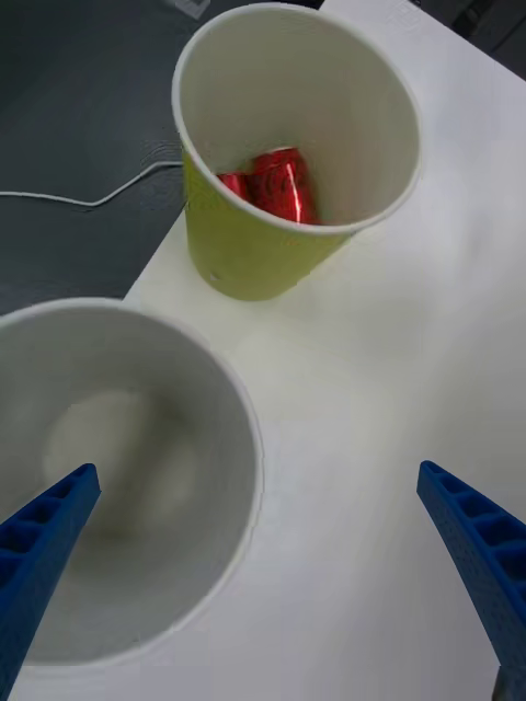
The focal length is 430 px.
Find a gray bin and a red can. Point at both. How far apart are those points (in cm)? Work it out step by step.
Gray bin: pixel (248, 439), depth ≈ 28.9 cm
Red can: pixel (279, 183), depth ≈ 45.1 cm
Difference in the image plane ≈ 23.8 cm
Depth difference = 45.1 − 28.9 = 16.2 cm
Total distance = √(difference in the image plane² + depth difference²) = √(23.8² + 16.2²) = 28.8 cm
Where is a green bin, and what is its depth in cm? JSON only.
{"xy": [248, 256], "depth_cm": 38.2}
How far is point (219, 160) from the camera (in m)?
0.478
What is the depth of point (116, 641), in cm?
24.9
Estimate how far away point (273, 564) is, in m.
0.478
